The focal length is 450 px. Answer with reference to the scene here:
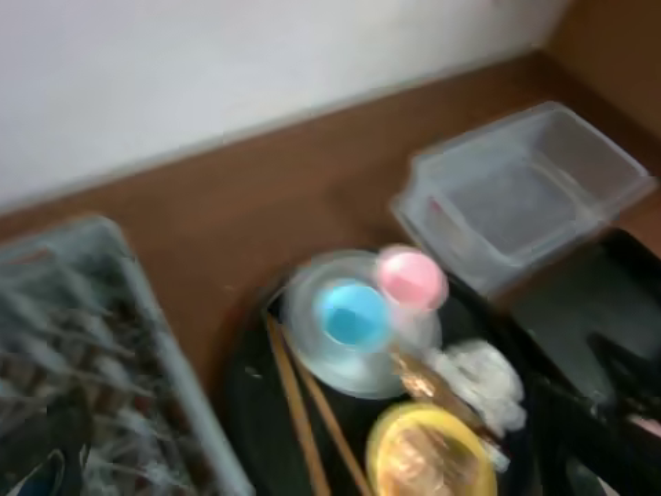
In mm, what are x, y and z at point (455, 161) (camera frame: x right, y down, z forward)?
(184, -127, 669)

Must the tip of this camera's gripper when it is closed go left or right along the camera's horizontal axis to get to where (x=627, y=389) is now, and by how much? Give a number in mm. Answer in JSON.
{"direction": "right", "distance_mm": 271}

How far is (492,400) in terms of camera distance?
1.635ft

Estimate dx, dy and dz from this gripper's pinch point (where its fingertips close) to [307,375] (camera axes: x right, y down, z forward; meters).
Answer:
(-0.022, 0.113, 0.420)

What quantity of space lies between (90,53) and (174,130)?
164mm

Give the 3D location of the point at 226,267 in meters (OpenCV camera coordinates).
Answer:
(-0.136, 0.026, 0.580)

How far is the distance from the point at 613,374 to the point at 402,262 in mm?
227

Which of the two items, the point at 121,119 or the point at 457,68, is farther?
the point at 457,68

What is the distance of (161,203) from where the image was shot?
0.618 m

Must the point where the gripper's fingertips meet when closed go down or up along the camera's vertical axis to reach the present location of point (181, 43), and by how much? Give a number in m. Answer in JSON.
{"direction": "up", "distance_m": 0.288}

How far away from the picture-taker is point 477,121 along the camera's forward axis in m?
0.829

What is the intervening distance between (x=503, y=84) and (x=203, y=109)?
1.989ft

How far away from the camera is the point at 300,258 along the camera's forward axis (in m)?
0.607

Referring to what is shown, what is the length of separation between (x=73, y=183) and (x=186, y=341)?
0.291 meters

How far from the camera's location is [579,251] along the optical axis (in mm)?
692

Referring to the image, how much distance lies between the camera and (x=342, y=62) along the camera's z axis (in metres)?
0.725

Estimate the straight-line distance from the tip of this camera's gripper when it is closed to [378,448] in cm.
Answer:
41.6

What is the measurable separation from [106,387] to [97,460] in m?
0.073

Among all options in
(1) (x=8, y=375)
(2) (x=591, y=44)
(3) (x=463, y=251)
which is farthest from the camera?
(2) (x=591, y=44)

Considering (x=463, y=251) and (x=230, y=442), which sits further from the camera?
(x=463, y=251)

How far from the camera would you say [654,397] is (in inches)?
14.94

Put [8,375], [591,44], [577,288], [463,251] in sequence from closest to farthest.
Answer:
[8,375] → [463,251] → [577,288] → [591,44]

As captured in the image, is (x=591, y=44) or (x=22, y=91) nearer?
(x=22, y=91)

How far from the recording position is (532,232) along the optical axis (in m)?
0.698

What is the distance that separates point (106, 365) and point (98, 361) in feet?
0.035

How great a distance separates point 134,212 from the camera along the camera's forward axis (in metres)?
0.602

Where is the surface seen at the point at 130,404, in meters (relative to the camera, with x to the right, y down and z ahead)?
(-0.211, 0.164, 0.459)
